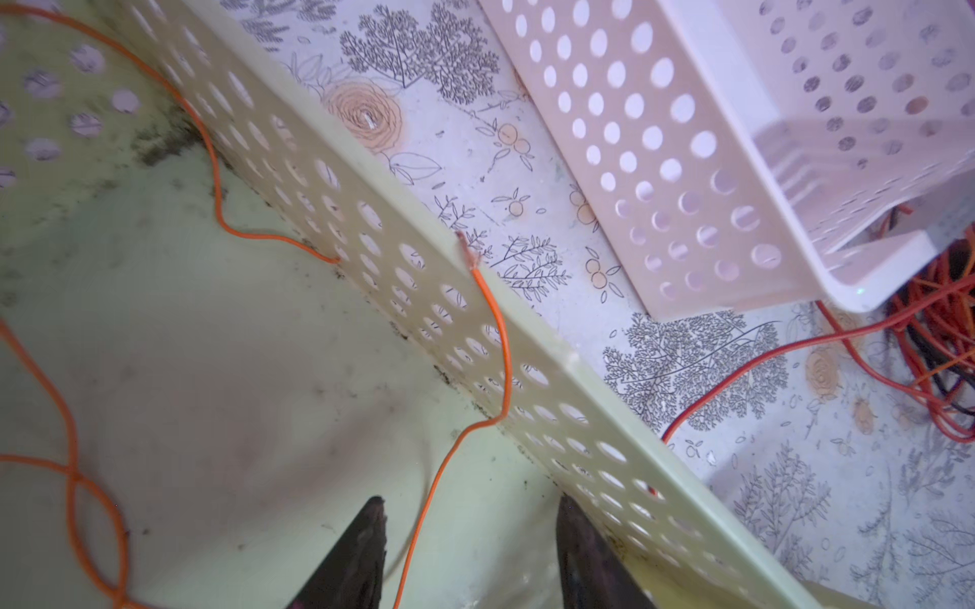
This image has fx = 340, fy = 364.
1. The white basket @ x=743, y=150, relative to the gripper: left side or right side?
It's right for the white basket @ x=743, y=150.
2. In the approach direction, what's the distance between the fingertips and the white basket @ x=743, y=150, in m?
Approximately 0.067 meters.
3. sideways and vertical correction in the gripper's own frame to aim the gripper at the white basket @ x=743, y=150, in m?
Shift 0.095 meters to the right and 0.084 meters up.
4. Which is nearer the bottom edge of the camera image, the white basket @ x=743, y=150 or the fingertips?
The fingertips are nearer the bottom of the camera image than the white basket @ x=743, y=150.
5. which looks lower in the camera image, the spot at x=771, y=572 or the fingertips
The spot at x=771, y=572 is lower in the camera image.
